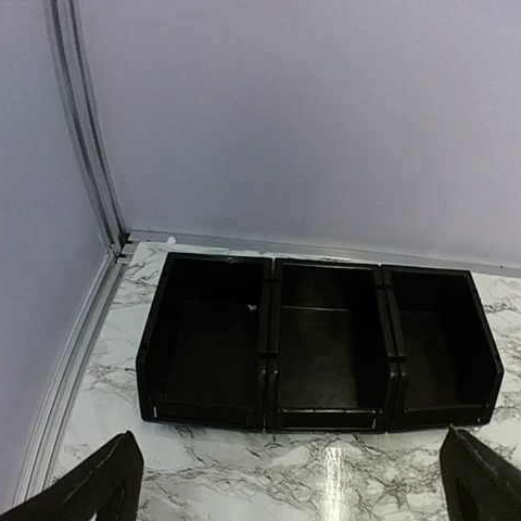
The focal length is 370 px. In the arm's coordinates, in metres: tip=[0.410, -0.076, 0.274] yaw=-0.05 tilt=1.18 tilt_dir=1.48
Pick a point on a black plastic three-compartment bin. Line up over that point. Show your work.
Black plastic three-compartment bin: pixel (319, 342)
Going straight down, the gripper lands at: (267, 518)
Offset right in the image ≈ 0.057 m
Offset up in the image ≈ 0.200 m
Image right, in the arm's axes = (cos(yaw), sin(yaw)) = (cos(-0.05), sin(-0.05)) = (0.999, -0.050)
Image up, in the arm's axes = (-sin(yaw), cos(yaw)) = (0.050, 0.999)
Move = offset right * image right + offset up * image up = 0.057 * (0.999, -0.050) + 0.200 * (0.050, 0.999) = (0.067, 0.197) m
Target = tip + move = (0.410, -0.076) + (0.067, 0.197) = (0.477, 0.121) m
Length of the move = sqrt(0.067^2 + 0.197^2) = 0.208 m
Lined up to begin with (within 0.02 m)? 0.208 >= 0.02, so no
